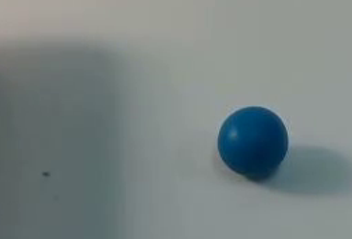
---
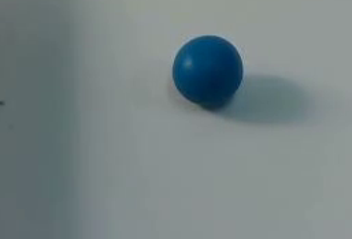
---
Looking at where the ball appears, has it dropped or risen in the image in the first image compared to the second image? dropped
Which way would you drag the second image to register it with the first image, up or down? down
